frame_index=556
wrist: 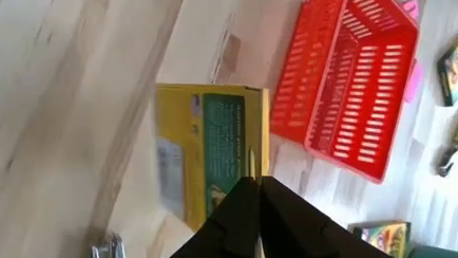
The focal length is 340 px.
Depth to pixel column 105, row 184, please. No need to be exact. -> around 217 millimetres
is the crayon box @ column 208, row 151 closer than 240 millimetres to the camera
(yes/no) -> yes
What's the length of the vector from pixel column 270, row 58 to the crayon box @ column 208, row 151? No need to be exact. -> around 167 millimetres
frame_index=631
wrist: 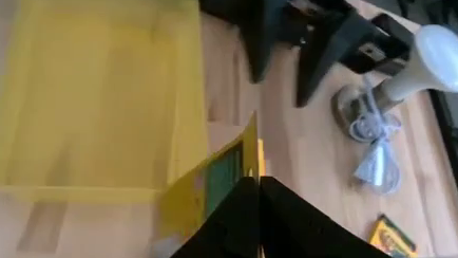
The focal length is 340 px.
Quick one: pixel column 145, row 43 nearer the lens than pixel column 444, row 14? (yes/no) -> yes
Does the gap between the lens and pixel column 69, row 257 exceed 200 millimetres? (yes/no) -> yes
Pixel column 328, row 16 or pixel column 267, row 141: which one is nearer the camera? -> pixel column 328, row 16
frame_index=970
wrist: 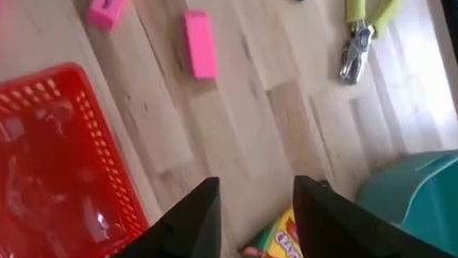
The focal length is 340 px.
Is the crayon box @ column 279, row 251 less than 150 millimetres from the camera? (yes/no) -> no
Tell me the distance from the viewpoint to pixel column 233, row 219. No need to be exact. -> around 324 millimetres
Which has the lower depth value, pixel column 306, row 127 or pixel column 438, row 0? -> pixel column 306, row 127
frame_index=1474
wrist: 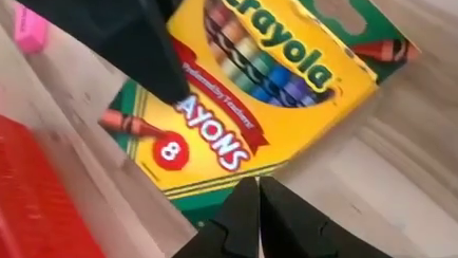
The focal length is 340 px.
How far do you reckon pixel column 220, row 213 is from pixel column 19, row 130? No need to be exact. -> around 203 millimetres
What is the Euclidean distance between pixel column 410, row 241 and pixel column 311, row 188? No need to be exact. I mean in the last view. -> around 42 millimetres
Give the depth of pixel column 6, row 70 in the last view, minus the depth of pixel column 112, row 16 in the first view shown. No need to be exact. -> 61 millimetres
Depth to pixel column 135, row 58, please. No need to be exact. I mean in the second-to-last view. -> around 285 millimetres
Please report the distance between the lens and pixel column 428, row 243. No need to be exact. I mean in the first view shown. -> around 498 millimetres
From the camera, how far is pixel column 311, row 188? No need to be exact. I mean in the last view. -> around 149 millimetres
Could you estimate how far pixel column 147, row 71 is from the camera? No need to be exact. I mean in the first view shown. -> around 226 millimetres
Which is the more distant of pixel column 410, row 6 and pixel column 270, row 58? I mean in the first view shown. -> pixel column 410, row 6
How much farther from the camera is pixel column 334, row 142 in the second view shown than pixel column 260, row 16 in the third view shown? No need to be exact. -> 172 millimetres
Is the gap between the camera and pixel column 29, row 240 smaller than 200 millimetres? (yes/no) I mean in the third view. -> no
